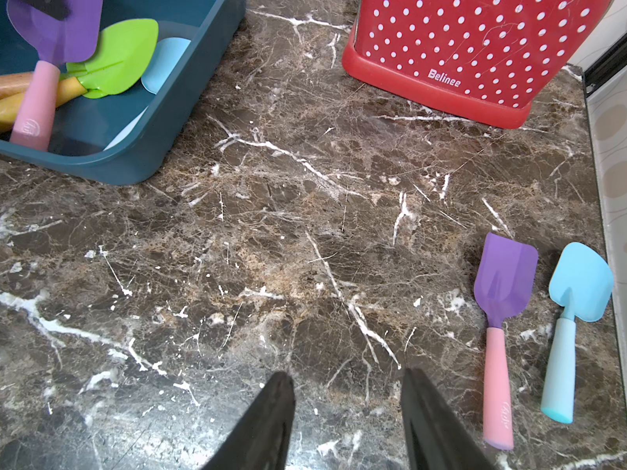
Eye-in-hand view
Operator: Is a rightward sweep from the image centre the one that risks meeting the purple shovel @ (504, 279)?
(A) no
(B) yes
Robot: (B)
Operator: Someone sharing the camera's viewpoint is told to glance toward the outer pale-blue shovel @ (580, 288). With 12 o'clock straight ahead, should they glance nearer 9 o'clock or 3 o'clock?
(A) 3 o'clock
(B) 9 o'clock
Robot: (A)
Operator: Which side of the image, right or left, is nearer to the purple shovel @ (504, 279)?
(A) left
(B) right
Robot: (B)
